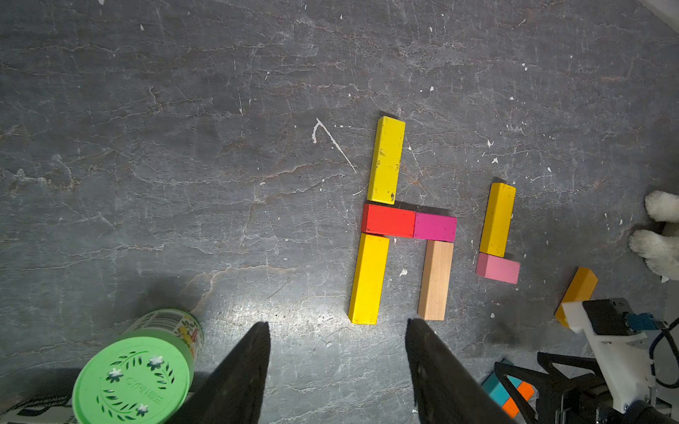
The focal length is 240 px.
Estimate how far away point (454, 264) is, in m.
0.308
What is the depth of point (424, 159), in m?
0.294
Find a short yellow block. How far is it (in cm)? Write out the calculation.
Position in the image: (500, 200)
Opposite edges: (491, 255), (504, 184)
Size in pixels = √((504 - 491)² + (255 - 184)²) = 72 px
Actual size ≈ 9.0 cm
Depth = focal length × actual size / size in pixels = 240 × 9.0 / 72 = 30.0 cm
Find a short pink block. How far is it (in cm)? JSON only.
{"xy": [496, 268], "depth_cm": 31.0}
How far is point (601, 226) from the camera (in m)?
0.399
